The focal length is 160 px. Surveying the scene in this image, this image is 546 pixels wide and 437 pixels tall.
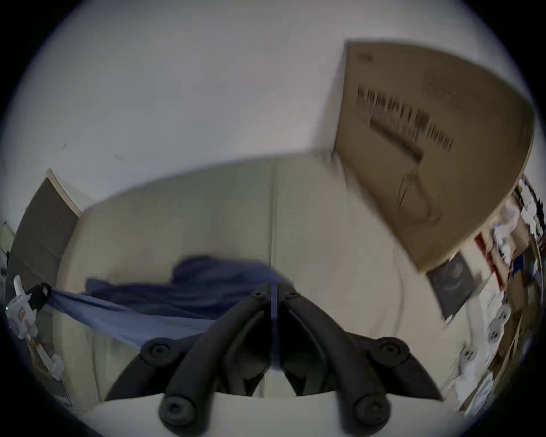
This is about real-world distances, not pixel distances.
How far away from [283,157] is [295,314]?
529mm

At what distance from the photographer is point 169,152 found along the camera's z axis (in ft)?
1.694

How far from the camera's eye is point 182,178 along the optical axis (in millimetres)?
487

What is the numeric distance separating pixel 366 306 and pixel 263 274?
207mm

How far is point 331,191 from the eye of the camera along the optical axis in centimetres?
42.3

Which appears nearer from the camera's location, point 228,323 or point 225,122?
point 228,323

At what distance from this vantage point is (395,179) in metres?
0.341

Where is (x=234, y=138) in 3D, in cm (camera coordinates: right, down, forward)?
(-14.4, -30.0, 55.0)

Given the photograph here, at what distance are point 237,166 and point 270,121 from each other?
0.213m

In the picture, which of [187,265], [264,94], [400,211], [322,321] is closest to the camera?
[322,321]

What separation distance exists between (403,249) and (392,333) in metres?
0.199

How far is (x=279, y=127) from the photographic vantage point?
549 millimetres

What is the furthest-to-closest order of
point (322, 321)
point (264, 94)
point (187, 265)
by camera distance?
point (264, 94)
point (187, 265)
point (322, 321)

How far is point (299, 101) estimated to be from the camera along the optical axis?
0.477m

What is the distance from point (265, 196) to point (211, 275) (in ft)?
0.773

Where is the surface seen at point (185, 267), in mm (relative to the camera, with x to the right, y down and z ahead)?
(-183, 101, 297)

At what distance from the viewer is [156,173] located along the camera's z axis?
532 mm

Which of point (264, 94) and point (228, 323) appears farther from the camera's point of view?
point (264, 94)

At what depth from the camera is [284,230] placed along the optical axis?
13.78 inches

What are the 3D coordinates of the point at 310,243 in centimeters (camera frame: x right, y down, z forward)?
(7.9, 5.1, 32.9)

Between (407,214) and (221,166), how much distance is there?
1.884ft

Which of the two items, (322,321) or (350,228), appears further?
(350,228)

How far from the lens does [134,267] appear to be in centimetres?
29.5
